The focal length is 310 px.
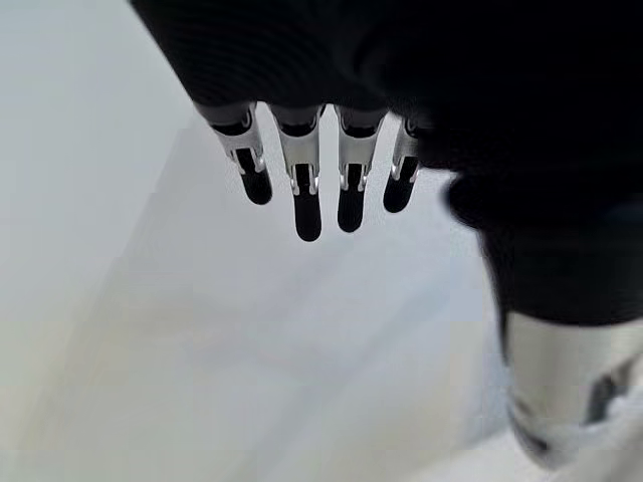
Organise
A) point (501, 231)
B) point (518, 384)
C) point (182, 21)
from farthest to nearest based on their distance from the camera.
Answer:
point (518, 384) → point (501, 231) → point (182, 21)

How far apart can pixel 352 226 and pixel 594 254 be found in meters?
0.123

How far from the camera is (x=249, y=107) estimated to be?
107 mm

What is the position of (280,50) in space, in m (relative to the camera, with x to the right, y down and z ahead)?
(-0.009, -0.040, 0.061)

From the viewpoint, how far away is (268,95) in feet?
0.237

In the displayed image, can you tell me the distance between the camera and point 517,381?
0.123 m

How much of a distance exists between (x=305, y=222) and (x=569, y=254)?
12.1cm

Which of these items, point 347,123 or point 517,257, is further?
point 347,123

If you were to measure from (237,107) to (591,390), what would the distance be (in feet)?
0.492

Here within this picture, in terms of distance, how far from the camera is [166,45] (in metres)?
0.066

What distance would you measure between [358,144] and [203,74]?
7.9cm

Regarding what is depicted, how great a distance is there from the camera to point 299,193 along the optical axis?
0.528 ft

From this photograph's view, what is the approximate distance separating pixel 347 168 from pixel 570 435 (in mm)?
146

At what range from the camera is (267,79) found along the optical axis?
68mm

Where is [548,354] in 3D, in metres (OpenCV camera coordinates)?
(0.073, 0.032, 0.106)

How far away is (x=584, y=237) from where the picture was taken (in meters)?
0.077

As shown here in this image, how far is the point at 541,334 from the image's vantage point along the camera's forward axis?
103 millimetres

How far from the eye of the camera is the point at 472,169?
0.221ft

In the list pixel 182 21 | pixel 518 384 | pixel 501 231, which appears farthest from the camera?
pixel 518 384

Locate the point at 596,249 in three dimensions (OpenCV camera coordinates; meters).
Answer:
(0.066, -0.002, 0.078)

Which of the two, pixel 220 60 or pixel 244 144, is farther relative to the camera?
pixel 244 144

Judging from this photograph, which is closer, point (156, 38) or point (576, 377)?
point (156, 38)

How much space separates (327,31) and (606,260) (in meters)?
0.084
